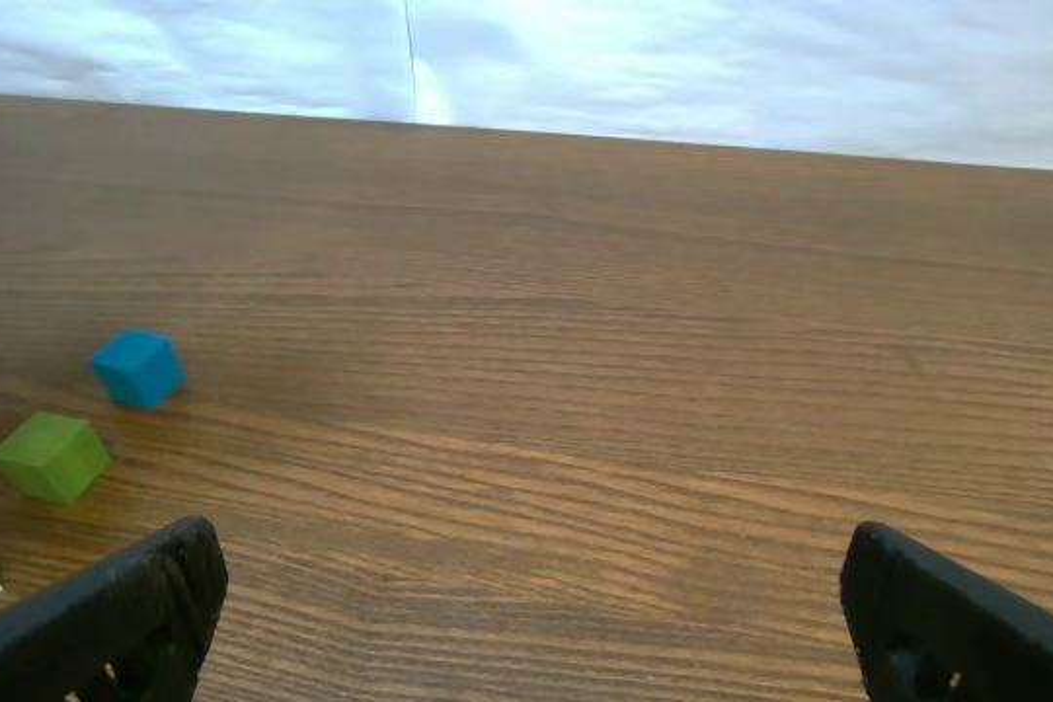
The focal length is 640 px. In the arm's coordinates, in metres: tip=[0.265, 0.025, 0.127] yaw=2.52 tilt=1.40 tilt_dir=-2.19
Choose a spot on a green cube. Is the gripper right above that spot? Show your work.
Green cube: pixel (51, 457)
Spot straight below the gripper: below the image
Error right in the image ≈ -0.198 m
Error up in the image ≈ 0.115 m
Image right, in the arm's axes = (cos(yaw), sin(yaw)) = (cos(2.52), sin(2.52)) = (-0.813, 0.582)
Image up, in the arm's axes = (-sin(yaw), cos(yaw)) = (-0.582, -0.813)
Move = error right · image right + error up · image up = -0.198 · (-0.813, 0.582) + 0.115 · (-0.582, -0.813) = (0.094, -0.209) m
Goal = tip + move = (0.265, 0.025) + (0.094, -0.209) = (0.359, -0.184) m
Length of the move = √(0.094² + (-0.209)²) = 0.229 m
Lined up (within 0.02 m)? 0.229 ≥ 0.02, so no
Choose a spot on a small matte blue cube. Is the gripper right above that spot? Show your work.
Small matte blue cube: pixel (137, 367)
Spot straight below the gripper: below the image
Error right in the image ≈ -0.190 m
Error up in the image ≈ 0.171 m
Image right, in the arm's axes = (cos(yaw), sin(yaw)) = (cos(2.52), sin(2.52)) = (-0.813, 0.582)
Image up, in the arm's axes = (-sin(yaw), cos(yaw)) = (-0.582, -0.813)
Move = error right · image right + error up · image up = -0.190 · (-0.813, 0.582) + 0.171 · (-0.582, -0.813) = (0.055, -0.250) m
Goal = tip + move = (0.265, 0.025) + (0.055, -0.250) = (0.320, -0.225) m
Length of the move = √(0.055² + (-0.250)²) = 0.256 m
Lined up (within 0.02 m)? 0.256 ≥ 0.02, so no
